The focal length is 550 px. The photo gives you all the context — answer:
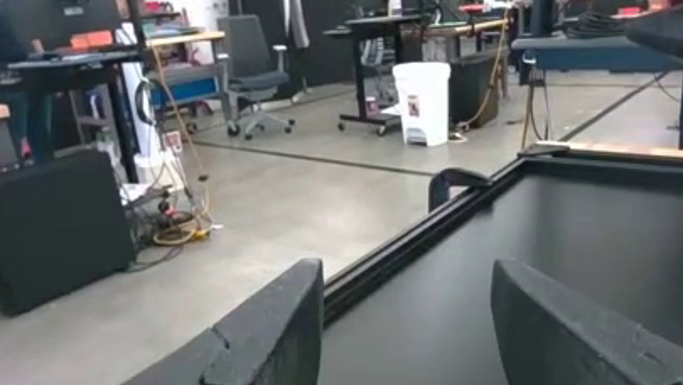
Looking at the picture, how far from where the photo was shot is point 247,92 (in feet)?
17.89

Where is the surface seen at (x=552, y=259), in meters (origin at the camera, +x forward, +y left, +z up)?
(0.522, -0.204, -0.064)

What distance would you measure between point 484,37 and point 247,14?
247.0cm

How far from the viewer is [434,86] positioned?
4404 millimetres

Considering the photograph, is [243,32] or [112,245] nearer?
[112,245]

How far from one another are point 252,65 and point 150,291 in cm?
351.7

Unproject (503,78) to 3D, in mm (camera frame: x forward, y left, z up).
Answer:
(5175, -1555, 1094)

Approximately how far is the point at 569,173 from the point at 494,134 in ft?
13.03

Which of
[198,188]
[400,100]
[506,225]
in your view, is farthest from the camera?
[400,100]

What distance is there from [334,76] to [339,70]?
10.1cm

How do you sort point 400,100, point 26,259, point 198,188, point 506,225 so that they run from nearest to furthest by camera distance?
point 506,225, point 26,259, point 198,188, point 400,100

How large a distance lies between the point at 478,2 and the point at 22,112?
4.26m

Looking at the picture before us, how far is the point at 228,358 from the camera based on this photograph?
66 mm

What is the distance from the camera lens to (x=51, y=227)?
2439 millimetres

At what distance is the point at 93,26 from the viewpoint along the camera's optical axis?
307.7 centimetres

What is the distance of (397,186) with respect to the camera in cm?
357.5

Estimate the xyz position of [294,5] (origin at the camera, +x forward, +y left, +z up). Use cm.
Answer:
(582.4, 50.2, 199.3)

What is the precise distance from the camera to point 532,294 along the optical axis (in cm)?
8.7

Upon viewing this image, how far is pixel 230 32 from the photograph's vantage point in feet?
17.59

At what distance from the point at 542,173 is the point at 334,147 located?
3.96 metres

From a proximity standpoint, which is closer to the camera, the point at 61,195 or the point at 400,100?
the point at 61,195

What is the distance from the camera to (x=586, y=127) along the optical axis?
397.9 centimetres

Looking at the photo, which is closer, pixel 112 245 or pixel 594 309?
pixel 594 309
